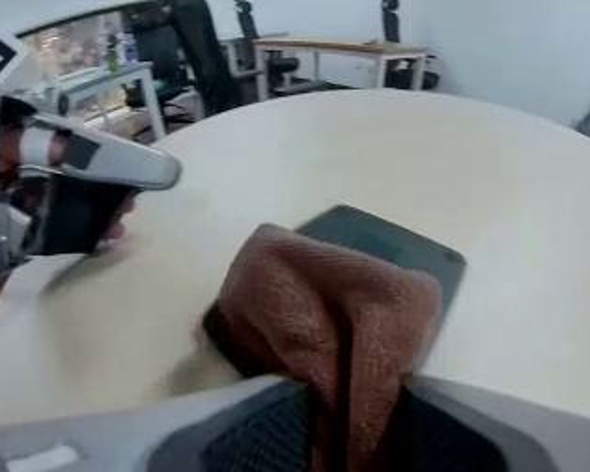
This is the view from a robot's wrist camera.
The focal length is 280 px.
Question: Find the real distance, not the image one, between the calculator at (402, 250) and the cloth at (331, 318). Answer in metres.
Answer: roughly 0.116m

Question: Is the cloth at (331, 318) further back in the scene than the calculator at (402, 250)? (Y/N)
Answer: N

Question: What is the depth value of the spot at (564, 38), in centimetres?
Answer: roughly 141.8cm

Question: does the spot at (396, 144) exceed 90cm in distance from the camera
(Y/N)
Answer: N

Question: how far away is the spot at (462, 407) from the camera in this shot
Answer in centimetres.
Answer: roughly 6.8cm

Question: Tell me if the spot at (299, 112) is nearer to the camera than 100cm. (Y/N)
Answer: Y

